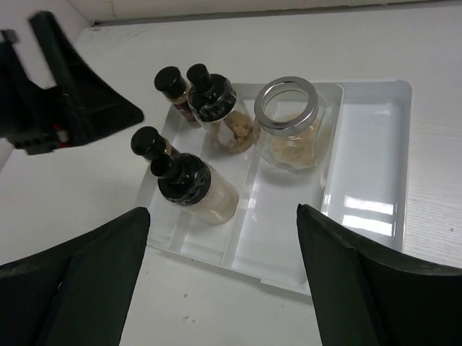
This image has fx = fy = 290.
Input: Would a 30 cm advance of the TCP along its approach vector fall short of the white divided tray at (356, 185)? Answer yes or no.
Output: No.
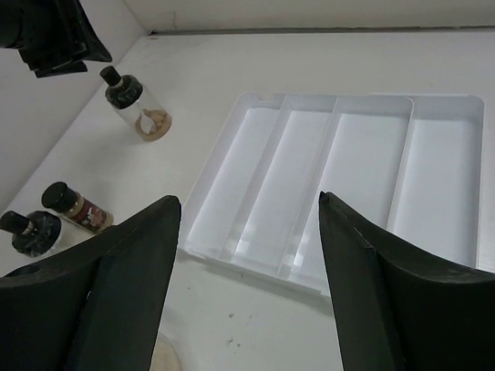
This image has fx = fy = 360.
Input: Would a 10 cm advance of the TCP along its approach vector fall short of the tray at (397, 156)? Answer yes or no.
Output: Yes.
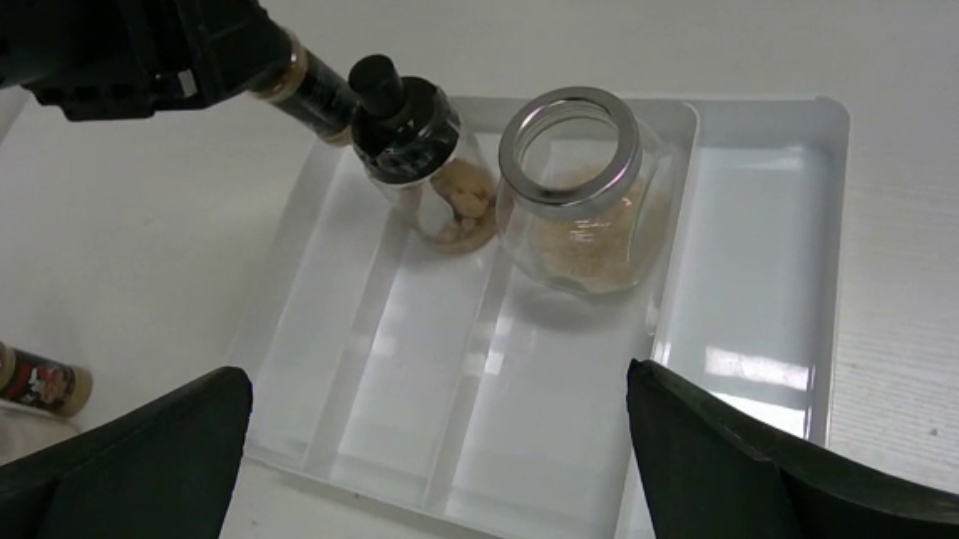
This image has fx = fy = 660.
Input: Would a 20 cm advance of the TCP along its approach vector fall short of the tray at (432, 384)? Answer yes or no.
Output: No.
